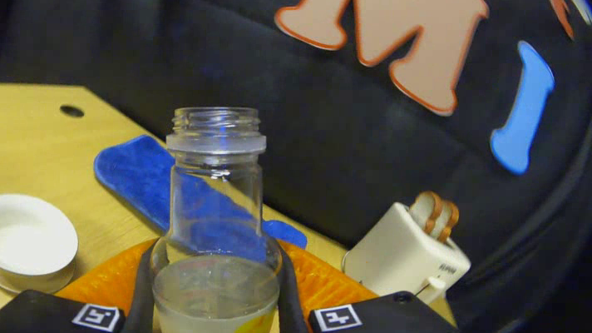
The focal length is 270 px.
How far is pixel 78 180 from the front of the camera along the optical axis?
27.3 cm

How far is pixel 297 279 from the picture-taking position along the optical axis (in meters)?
0.117

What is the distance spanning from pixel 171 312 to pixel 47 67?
0.749 metres

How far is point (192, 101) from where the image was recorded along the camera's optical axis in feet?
1.716

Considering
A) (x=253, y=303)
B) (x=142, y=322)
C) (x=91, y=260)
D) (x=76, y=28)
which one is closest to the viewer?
(x=142, y=322)

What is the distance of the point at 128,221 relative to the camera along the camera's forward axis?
28.0cm

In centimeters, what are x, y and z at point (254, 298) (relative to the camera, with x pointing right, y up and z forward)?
(-1.4, -6.8, 10.6)

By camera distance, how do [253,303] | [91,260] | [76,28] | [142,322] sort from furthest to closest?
[76,28] > [91,260] > [253,303] > [142,322]

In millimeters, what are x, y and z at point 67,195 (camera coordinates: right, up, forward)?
(-280, -55, 240)

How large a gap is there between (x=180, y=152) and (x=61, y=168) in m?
0.327

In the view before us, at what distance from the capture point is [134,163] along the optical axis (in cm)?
36.9

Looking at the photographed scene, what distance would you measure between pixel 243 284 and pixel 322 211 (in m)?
0.476

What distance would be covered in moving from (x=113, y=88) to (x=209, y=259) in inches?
23.99

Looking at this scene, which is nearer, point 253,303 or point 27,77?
point 253,303

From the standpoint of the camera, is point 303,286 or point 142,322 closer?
point 142,322

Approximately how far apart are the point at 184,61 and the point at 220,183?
50.1 centimetres

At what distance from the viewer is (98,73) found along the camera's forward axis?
18.22 inches

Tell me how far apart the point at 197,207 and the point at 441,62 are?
0.497 metres

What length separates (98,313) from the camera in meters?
0.061

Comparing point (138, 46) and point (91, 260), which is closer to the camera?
point (91, 260)

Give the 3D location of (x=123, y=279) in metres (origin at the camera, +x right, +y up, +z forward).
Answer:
(-0.073, -0.063, 0.092)

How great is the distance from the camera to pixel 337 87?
1.551 ft

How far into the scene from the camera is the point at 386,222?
0.436 metres
